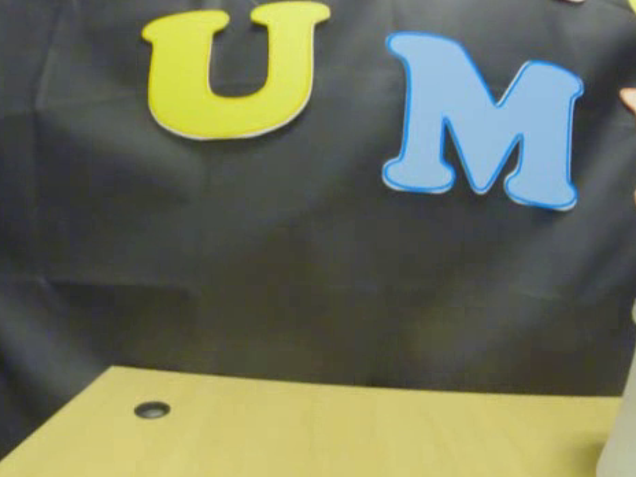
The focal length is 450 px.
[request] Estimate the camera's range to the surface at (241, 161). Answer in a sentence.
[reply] Looking through the camera, the surface at (241, 161) is about 74.7 centimeters away.
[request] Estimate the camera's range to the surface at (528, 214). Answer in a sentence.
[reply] Looking through the camera, the surface at (528, 214) is about 74.5 centimeters away.
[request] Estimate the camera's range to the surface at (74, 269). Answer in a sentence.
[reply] Looking through the camera, the surface at (74, 269) is about 72.4 centimeters away.
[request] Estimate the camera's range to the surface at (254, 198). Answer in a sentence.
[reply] Looking through the camera, the surface at (254, 198) is about 74.7 centimeters away.
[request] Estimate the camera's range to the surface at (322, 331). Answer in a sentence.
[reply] Looking through the camera, the surface at (322, 331) is about 74.8 centimeters away.
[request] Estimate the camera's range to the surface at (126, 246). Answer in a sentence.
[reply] Looking through the camera, the surface at (126, 246) is about 73.2 centimeters away.
